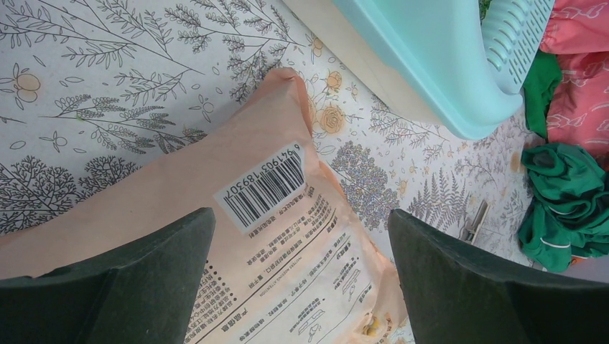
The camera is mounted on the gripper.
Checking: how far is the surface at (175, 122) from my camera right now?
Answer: ~22.8 centimetres
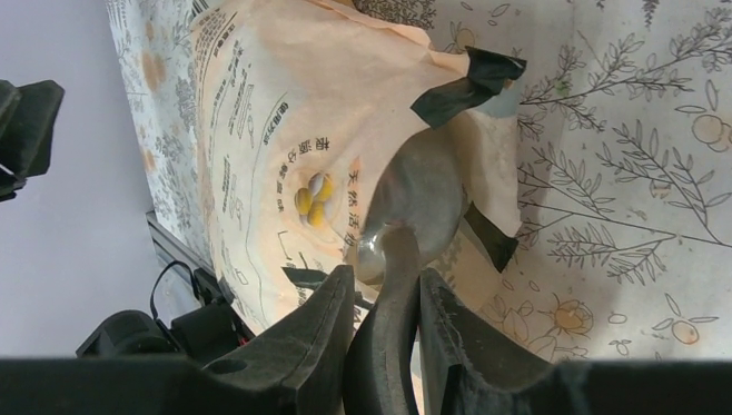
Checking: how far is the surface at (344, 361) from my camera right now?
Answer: ~11.3 centimetres
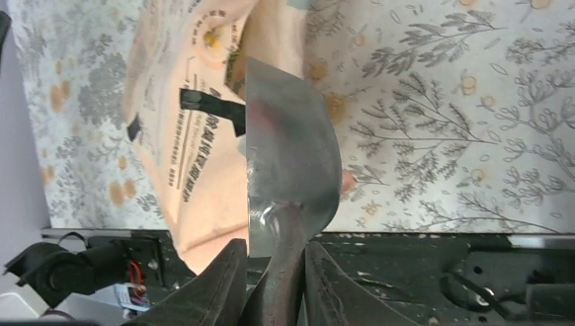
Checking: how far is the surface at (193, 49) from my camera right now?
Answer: ~31.8 centimetres
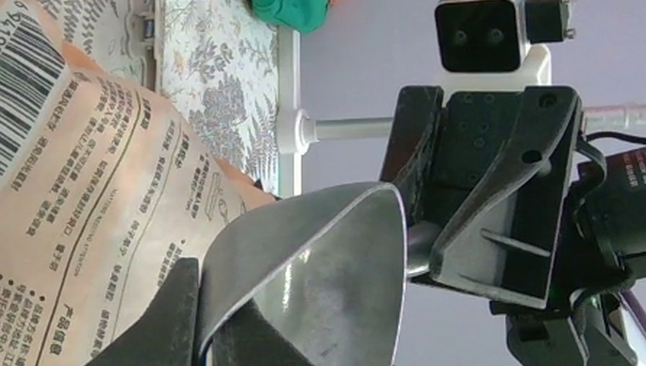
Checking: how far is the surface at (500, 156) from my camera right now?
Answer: ~28.5 centimetres
